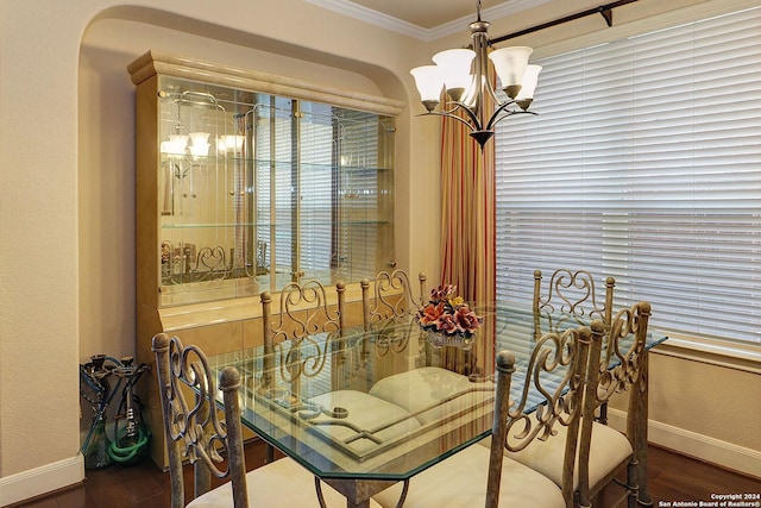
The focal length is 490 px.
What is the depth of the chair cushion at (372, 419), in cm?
154.4
